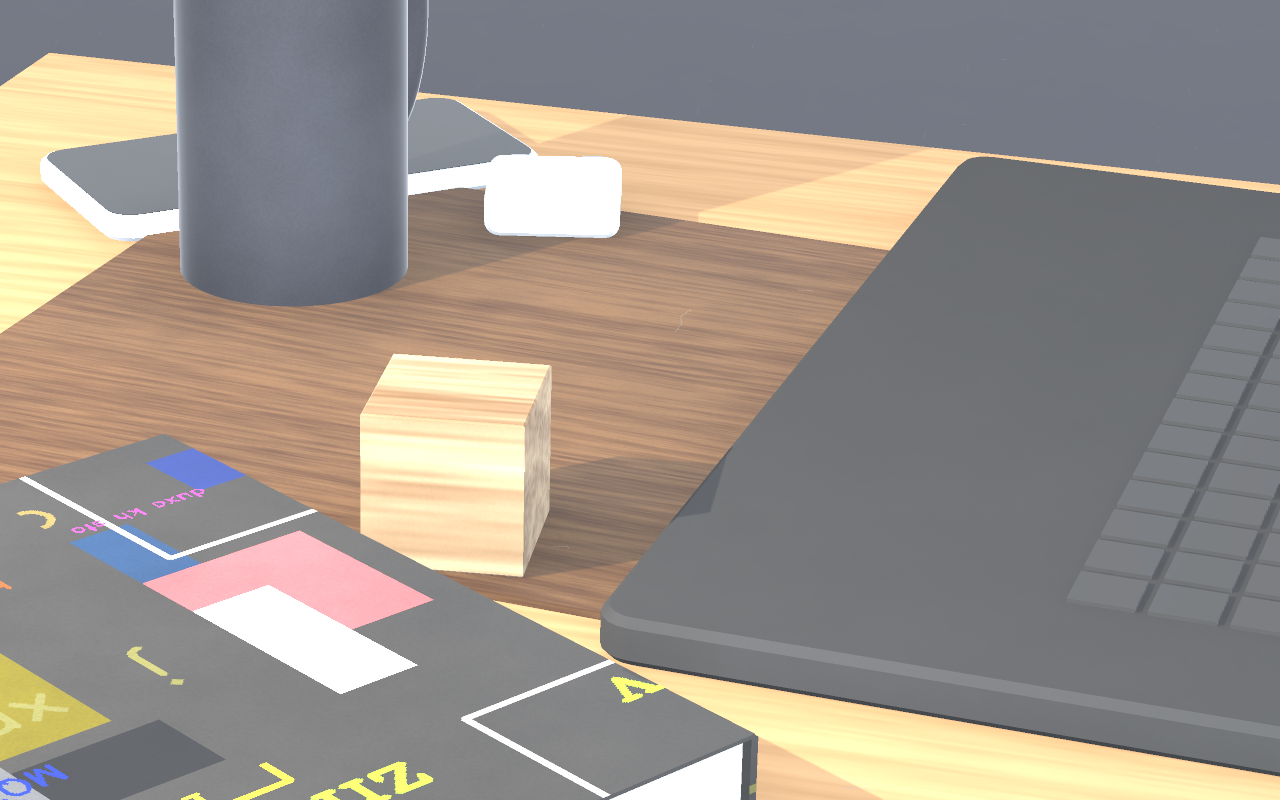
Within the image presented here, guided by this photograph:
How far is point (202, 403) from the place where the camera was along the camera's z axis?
97.1 centimetres

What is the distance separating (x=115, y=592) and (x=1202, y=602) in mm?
248

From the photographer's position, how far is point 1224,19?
362.5 centimetres

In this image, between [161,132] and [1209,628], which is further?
[161,132]

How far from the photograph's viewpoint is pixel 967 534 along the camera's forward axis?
88.1 cm

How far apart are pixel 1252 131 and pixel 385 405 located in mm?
2516

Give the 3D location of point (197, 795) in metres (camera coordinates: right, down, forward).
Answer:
(-0.088, 0.079, 0.732)

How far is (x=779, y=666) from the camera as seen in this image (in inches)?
32.46

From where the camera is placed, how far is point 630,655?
32.91 inches

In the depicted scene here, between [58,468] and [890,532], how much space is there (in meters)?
0.20

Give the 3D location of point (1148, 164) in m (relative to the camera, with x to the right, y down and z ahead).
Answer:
(0.444, -0.205, 3.206)

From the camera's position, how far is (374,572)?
0.83m

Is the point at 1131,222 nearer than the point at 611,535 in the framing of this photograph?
No

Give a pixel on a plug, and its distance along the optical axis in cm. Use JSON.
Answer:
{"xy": [553, 196], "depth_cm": 108.9}

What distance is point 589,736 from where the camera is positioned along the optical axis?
2.491 feet

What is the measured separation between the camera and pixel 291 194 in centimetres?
102.5

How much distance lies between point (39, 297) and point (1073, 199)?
30.9 centimetres

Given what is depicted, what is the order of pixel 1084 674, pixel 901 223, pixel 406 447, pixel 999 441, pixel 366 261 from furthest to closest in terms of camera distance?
pixel 901 223, pixel 366 261, pixel 999 441, pixel 406 447, pixel 1084 674
